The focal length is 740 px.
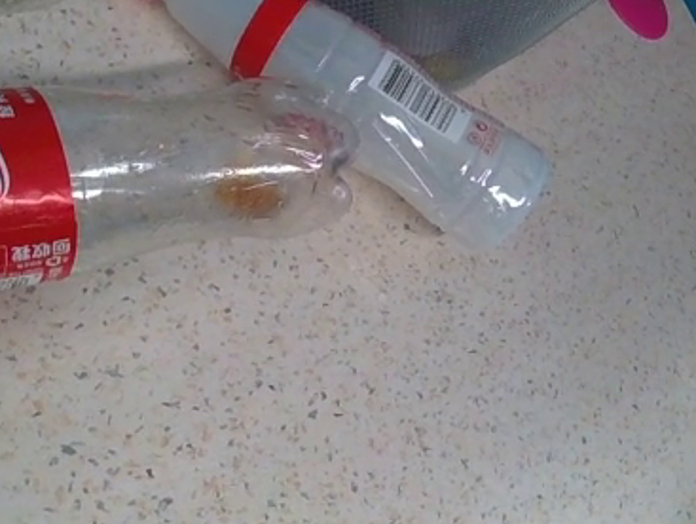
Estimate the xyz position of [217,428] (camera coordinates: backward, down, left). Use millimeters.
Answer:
(-275, 63, 50)

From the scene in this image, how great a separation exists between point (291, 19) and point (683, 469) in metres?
0.321

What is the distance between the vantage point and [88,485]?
0.243 meters

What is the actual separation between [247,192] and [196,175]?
0.022m

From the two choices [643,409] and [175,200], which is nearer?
[175,200]

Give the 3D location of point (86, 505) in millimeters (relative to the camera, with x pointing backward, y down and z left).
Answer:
(-241, 82, 88)

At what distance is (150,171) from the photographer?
0.758 feet

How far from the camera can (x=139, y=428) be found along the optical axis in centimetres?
26.0

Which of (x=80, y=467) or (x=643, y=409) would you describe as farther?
(x=643, y=409)

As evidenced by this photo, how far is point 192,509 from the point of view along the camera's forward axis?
10.20 inches

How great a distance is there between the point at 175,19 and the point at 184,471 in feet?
0.617

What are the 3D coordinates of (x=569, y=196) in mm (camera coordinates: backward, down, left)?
(-443, -38, -131)

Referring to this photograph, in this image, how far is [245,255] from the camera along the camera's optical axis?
0.309 metres

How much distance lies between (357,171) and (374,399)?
9.9 cm

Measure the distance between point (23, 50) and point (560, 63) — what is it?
33.3 cm

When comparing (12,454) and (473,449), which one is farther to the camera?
(473,449)

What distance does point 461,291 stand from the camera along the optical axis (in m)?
0.368

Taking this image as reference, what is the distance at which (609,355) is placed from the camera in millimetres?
412

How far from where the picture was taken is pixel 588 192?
0.453m

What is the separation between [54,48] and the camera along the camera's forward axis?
0.295 m

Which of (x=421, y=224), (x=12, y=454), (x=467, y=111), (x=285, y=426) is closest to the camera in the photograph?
(x=12, y=454)

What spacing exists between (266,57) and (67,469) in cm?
17.5

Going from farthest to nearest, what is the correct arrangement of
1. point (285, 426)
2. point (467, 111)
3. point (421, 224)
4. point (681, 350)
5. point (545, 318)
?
point (681, 350) > point (545, 318) > point (421, 224) > point (467, 111) > point (285, 426)
